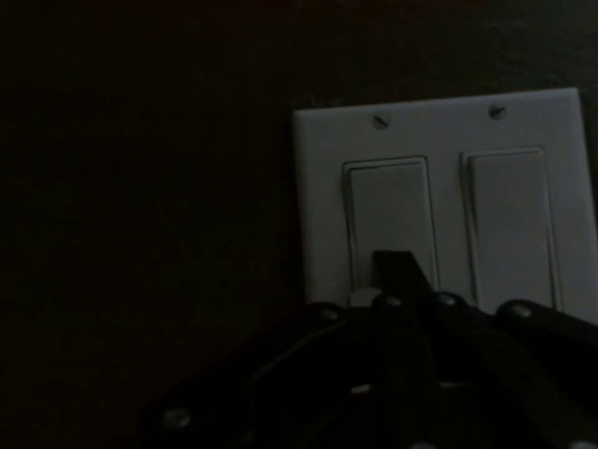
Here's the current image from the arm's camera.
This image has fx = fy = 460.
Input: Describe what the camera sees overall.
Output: A pale plate with two wide rocker switches is mounted on a dark surface. A black gripper with visible screws reaches in from the bottom and overlaps the lower part of the plate. The rest of the view is mostly in shadow.
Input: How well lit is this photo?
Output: Very dim and underexposed
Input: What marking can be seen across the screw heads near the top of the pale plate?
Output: A single straight slot
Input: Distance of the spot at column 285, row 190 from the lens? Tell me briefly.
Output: Roughly 17.5 cm from the viewpoint.
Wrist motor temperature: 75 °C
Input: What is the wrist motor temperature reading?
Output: 75 °C
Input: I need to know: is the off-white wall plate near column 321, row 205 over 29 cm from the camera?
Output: no
